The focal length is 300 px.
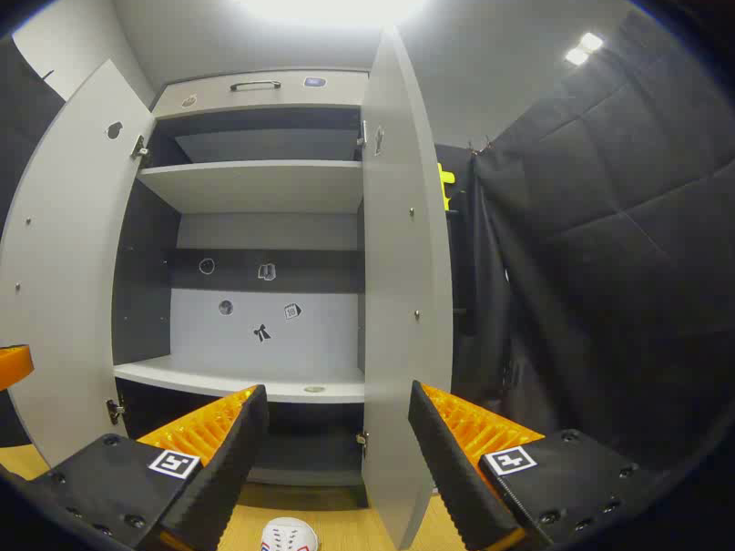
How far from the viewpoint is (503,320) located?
1.05 m

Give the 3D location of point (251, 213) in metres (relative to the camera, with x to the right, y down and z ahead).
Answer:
(-0.308, -0.189, 0.725)

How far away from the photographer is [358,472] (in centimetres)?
41.5

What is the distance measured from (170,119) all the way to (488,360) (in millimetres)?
1302

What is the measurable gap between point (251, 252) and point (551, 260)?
3.001ft

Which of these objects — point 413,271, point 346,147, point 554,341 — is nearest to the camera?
point 413,271

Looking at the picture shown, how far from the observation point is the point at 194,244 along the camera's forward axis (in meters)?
0.68

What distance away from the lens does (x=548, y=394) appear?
0.81m

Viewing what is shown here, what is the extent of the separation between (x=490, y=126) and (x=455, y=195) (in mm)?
602

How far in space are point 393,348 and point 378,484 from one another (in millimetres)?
234

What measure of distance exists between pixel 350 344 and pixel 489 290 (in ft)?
2.12

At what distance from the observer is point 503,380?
39.52 inches

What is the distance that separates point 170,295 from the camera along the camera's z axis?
63.6 cm

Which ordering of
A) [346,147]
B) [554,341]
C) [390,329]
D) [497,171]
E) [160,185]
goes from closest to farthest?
[390,329], [160,185], [346,147], [554,341], [497,171]

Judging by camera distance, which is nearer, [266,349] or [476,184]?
[266,349]

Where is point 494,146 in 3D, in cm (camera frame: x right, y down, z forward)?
(56.9, -62.5, 107.6)

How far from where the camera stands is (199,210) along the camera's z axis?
67.6 cm

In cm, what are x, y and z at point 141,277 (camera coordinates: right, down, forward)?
(-48.5, 0.9, 49.6)

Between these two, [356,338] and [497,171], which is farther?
[497,171]

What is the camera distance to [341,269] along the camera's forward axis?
2.441 ft

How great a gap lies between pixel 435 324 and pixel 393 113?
0.880ft

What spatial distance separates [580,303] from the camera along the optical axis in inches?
27.71
